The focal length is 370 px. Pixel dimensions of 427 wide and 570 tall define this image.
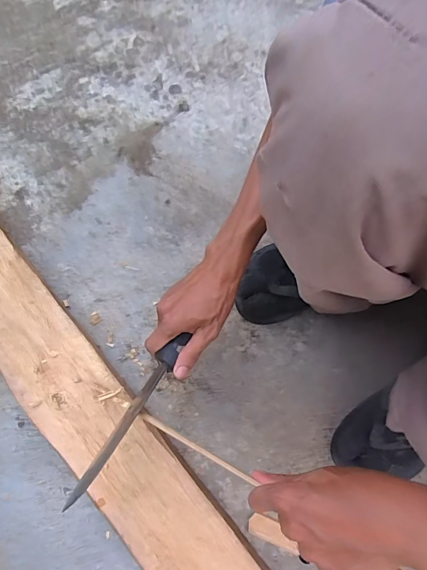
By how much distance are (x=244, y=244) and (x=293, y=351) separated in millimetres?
208

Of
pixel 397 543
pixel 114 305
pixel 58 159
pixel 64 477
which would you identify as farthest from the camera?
pixel 58 159

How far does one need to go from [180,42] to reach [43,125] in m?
0.279

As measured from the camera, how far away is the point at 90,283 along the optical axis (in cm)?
57.0

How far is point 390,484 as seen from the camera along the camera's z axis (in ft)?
0.849

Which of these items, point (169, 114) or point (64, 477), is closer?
point (64, 477)

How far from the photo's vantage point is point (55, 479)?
46.4 centimetres

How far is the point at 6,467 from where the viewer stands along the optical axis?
0.465 metres

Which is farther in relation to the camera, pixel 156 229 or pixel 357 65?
pixel 156 229

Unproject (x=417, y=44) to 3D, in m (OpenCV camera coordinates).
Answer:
(0.067, -0.076, 0.148)

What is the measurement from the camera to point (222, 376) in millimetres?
532

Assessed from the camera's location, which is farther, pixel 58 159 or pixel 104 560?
pixel 58 159

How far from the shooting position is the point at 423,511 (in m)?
0.238

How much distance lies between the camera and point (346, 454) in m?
0.472

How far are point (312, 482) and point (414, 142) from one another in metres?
0.242

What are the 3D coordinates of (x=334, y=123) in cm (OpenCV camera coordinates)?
(4.4, -5.6, 15.6)

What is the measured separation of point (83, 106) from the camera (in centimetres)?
68.0

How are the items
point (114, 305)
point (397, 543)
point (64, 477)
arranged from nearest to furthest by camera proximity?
point (397, 543), point (64, 477), point (114, 305)

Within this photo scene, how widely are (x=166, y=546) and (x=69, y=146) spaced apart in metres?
0.622

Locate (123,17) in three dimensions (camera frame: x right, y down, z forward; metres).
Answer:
(-0.166, -0.453, 0.748)

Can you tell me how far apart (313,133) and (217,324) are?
28.6cm

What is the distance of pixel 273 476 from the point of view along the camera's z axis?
31.8cm

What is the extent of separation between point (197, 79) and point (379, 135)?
62.9 centimetres
